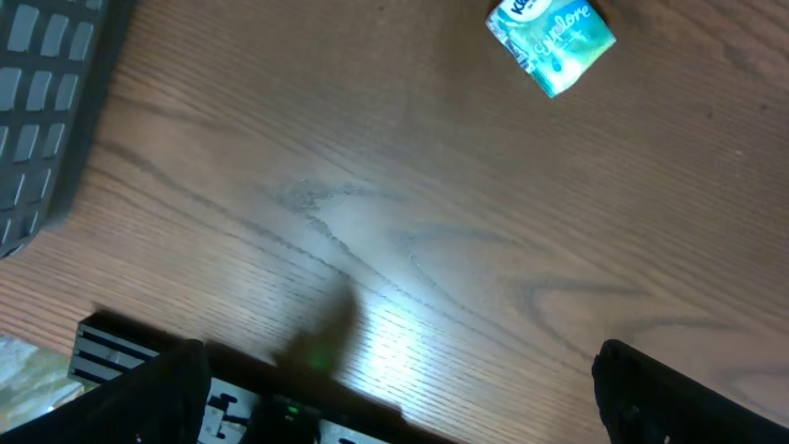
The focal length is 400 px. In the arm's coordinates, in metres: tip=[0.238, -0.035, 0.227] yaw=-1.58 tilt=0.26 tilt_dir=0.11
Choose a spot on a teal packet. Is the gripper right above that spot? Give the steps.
Teal packet: pixel (555, 35)
Where the gripper would land: (404, 205)
Offset right in the picture: about 0.101 m
Offset up in the picture: about 0.124 m
Picture right, in the arm's axes = (cos(yaw), sin(yaw)) = (cos(-1.58), sin(-1.58)) = (-0.009, -1.000)
Picture up, in the arm's axes = (-sin(yaw), cos(yaw)) = (1.000, -0.009)
Move = offset right * picture right + offset up * picture up = 0.101 * (-0.009, -1.000) + 0.124 * (1.000, -0.009) = (0.123, -0.102) m
Target = tip + move = (0.238, -0.035) + (0.123, -0.102) = (0.361, -0.137) m
Distance to move = sqrt(0.123^2 + (-0.102)^2) = 0.160 m
Lined up (within 0.02 m)? 0.160 >= 0.02, so no
